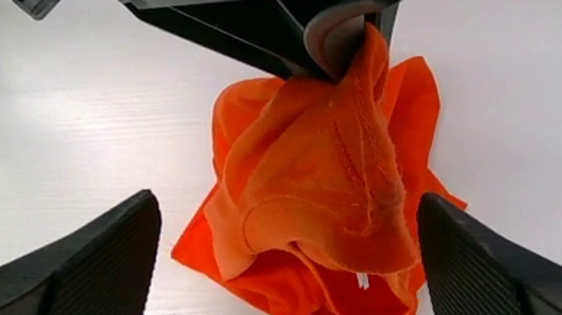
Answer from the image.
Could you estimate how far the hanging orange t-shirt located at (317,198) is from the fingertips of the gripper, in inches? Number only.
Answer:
0.3
